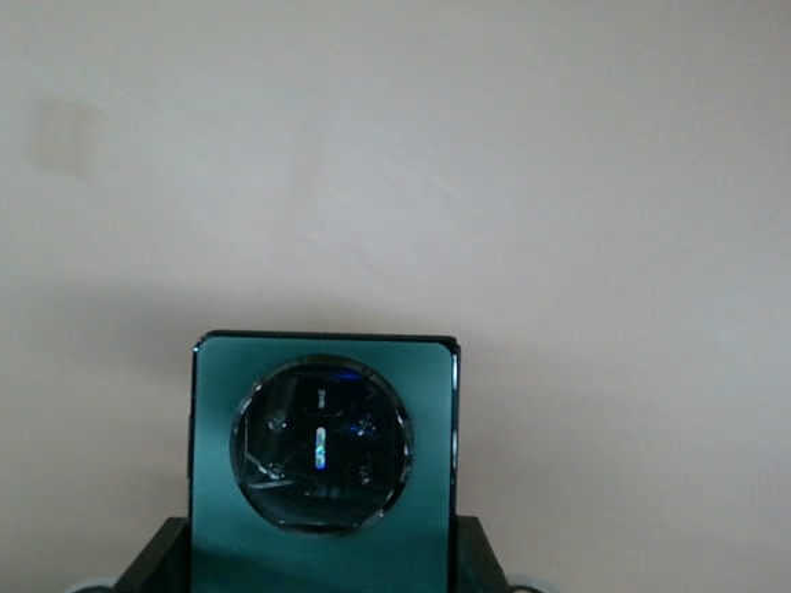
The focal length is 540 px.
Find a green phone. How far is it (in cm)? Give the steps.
Pixel: (319, 482)
Edge pixels: (190, 495), (453, 501)
Apparent span = √((453 − 190)² + (501 − 495)²) = 263 px
Real span ≈ 6.8 cm
Distance from the camera = focal length × real span / apparent span = 540 × 6.8 / 263 = 14.0 cm
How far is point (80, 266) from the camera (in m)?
0.219
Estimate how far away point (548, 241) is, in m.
0.223
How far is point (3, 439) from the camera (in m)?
0.228
